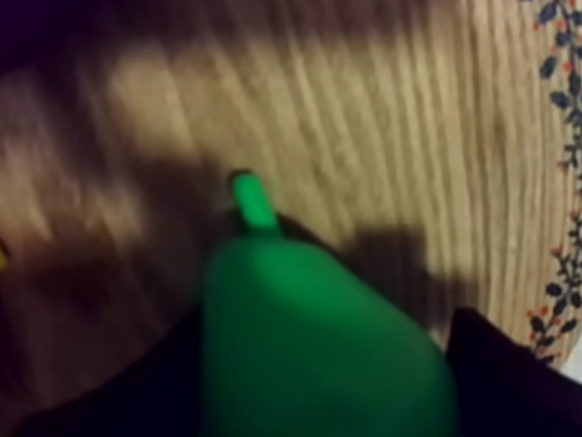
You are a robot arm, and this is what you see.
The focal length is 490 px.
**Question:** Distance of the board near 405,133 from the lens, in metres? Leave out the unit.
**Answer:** 0.132

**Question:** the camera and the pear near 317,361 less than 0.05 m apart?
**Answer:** No.

